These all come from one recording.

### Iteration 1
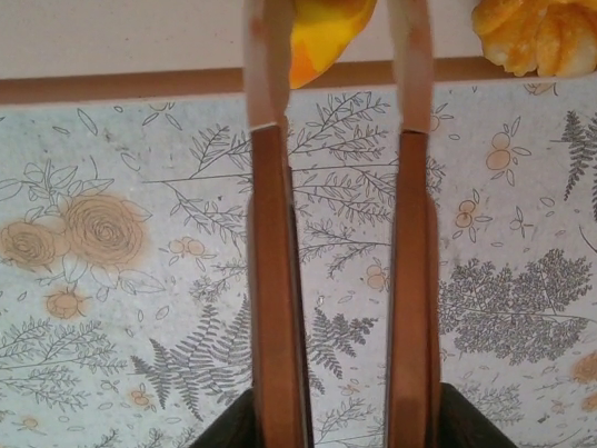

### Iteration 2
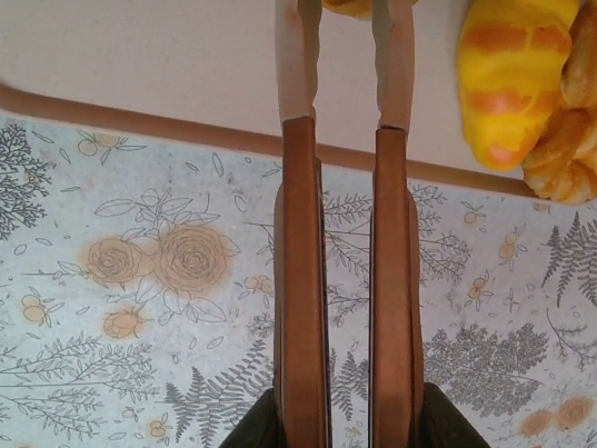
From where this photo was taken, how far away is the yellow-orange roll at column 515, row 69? 22.0 cm.
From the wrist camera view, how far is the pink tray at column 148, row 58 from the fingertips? 19.3 cm.
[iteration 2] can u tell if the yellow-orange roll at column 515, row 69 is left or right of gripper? Right.
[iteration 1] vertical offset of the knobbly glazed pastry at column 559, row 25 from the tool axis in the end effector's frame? Up 7.9 cm.
